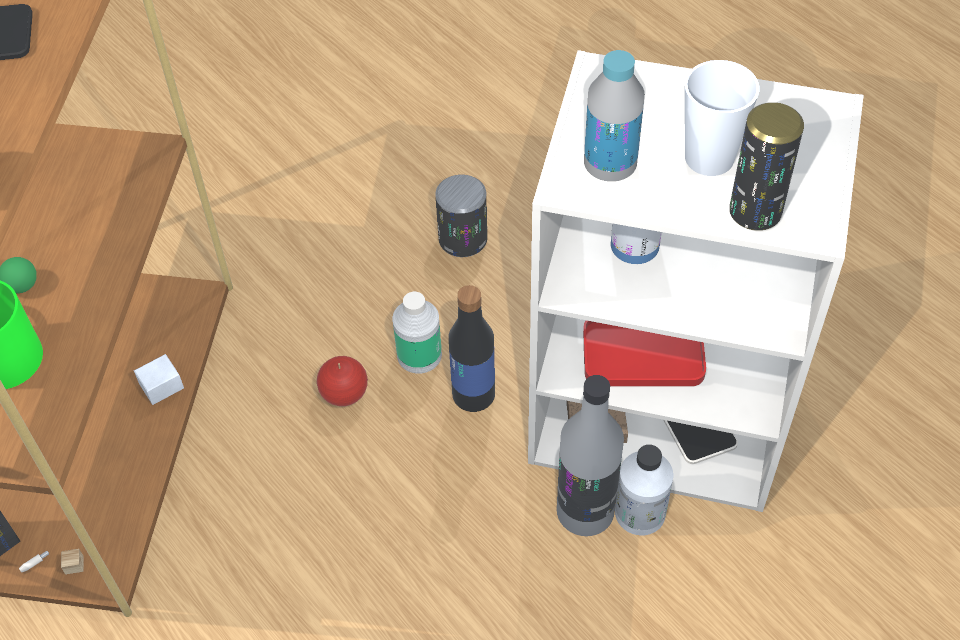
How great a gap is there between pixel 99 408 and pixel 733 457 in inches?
34.18

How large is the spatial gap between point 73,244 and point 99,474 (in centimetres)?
34.3

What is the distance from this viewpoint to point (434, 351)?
1871mm

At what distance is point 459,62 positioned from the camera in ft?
7.413

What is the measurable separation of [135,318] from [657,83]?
0.877 metres

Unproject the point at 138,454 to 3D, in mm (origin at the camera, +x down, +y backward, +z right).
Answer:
(181, -1813, -460)

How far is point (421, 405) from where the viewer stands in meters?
1.867

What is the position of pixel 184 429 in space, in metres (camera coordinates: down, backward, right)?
(0.150, -1.848, -0.406)

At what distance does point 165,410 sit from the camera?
1853 mm

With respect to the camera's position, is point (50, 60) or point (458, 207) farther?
point (458, 207)

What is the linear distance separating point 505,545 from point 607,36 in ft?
3.170

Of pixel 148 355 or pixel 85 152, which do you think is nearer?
pixel 85 152

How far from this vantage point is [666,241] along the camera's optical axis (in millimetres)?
1567

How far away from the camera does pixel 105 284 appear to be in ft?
5.217

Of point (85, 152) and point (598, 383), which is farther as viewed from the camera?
point (85, 152)

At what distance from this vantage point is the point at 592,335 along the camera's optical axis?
1.701m

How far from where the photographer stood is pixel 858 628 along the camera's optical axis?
5.461 ft
